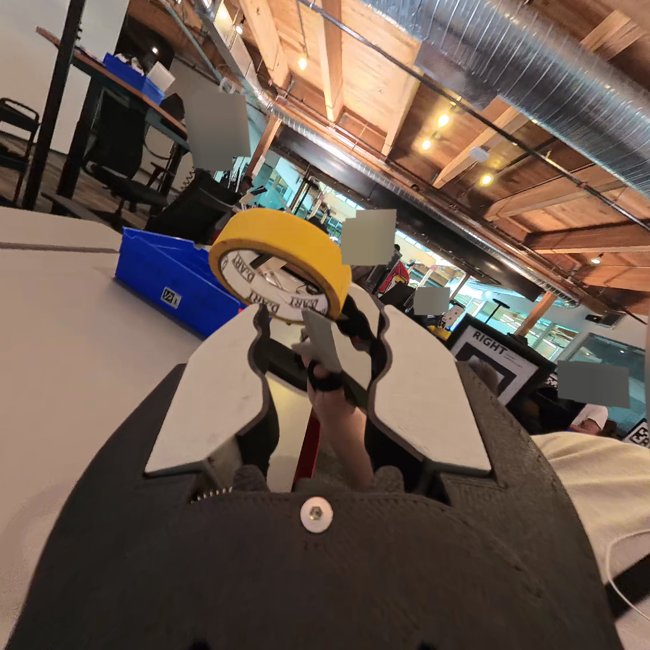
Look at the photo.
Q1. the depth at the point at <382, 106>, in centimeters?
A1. ~475.3 cm

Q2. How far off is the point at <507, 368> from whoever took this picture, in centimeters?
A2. ~68.9 cm

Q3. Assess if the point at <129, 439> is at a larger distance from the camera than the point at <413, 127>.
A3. No

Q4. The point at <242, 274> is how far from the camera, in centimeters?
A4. ~21.4 cm

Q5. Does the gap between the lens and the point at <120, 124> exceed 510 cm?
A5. No

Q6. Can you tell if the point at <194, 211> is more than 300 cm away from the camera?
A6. No

